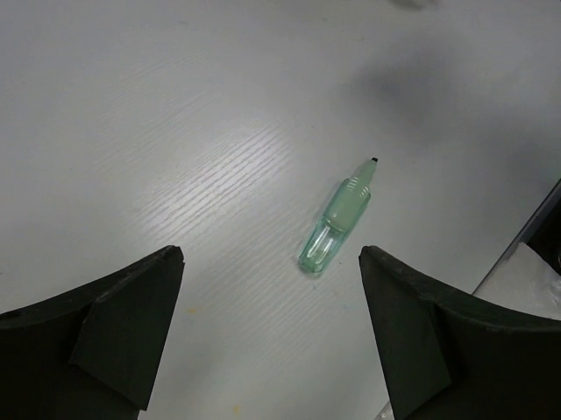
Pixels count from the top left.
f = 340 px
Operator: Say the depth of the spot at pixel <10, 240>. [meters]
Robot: 0.229 m
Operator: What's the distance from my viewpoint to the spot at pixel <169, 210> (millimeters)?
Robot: 257 mm
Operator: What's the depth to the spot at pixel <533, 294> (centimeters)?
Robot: 29.4 cm
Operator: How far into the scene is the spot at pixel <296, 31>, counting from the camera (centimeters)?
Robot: 33.8 cm
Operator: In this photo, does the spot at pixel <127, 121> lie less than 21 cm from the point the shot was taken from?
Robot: no
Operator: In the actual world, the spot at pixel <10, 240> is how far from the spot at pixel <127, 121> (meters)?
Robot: 0.118 m
